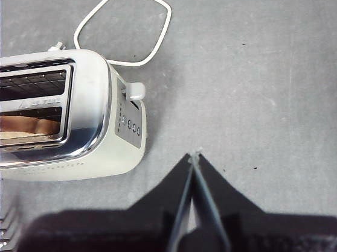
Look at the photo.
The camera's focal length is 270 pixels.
Estimate the pale lever seen at (134, 91)'s real width, not how big it looks in the image.
Just about 32 mm.
The pale lever seen at (134, 91) or the bread seen at (28, 125), farther from camera?
It's the pale lever.
